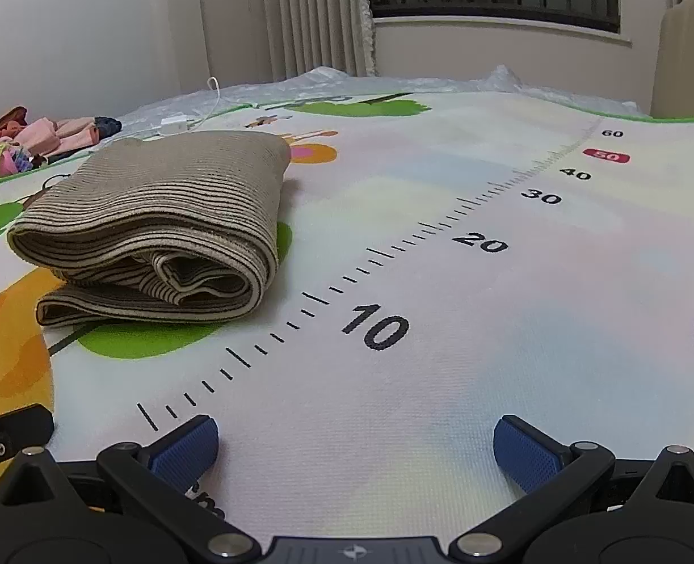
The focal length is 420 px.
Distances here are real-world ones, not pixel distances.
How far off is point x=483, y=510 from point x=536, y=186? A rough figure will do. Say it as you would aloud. twenty-eight centimetres
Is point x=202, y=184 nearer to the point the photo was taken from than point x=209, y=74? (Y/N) Y
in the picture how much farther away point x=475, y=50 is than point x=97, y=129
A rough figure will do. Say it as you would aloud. eighty-three centimetres
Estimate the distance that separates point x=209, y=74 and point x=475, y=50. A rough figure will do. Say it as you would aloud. one hundred thirty-six centimetres
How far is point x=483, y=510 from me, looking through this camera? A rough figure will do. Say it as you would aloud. eleven centimetres
